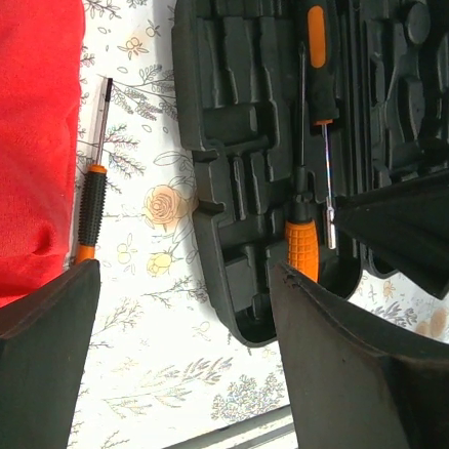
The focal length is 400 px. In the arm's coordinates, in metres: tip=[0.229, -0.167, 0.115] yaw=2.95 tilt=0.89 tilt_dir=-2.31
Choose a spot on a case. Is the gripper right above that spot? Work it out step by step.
Case: pixel (235, 33)
Spot straight below the gripper: (96, 230)
Gap right in the image ≈ 0.086 m
Gap up in the image ≈ 0.117 m
Image right, in the arm's axes = (cos(yaw), sin(yaw)) = (cos(2.95), sin(2.95)) = (-0.982, 0.190)
Image up, in the arm's axes = (-sin(yaw), cos(yaw)) = (-0.190, -0.982)
Move = gap right · image right + gap up · image up = 0.086 · (-0.982, 0.190) + 0.117 · (-0.190, -0.982) = (-0.107, -0.099) m
New position = tip + move = (0.229, -0.167) + (-0.107, -0.099) = (0.122, -0.266) m
Length of the move = √((-0.107)² + (-0.099)²) = 0.146 m
Lined up (within 0.02 m)? 0.146 ≥ 0.02, so no
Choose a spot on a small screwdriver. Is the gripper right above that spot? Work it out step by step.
Small screwdriver: pixel (300, 228)
Spot straight below the gripper: (96, 230)
Gap right in the image ≈ 0.144 m
Gap up in the image ≈ -0.010 m
Image right, in the arm's axes = (cos(yaw), sin(yaw)) = (cos(2.95), sin(2.95)) = (-0.982, 0.190)
Image up, in the arm's axes = (-sin(yaw), cos(yaw)) = (-0.190, -0.982)
Move = gap right · image right + gap up · image up = 0.144 · (-0.982, 0.190) + (-0.010) · (-0.190, -0.982) = (-0.140, 0.037) m
New position = tip + move = (0.229, -0.167) + (-0.140, 0.037) = (0.089, -0.130) m
Length of the move = √((-0.140)² + 0.037²) = 0.145 m
Lined up (within 0.02 m)? 0.145 ≥ 0.02, so no
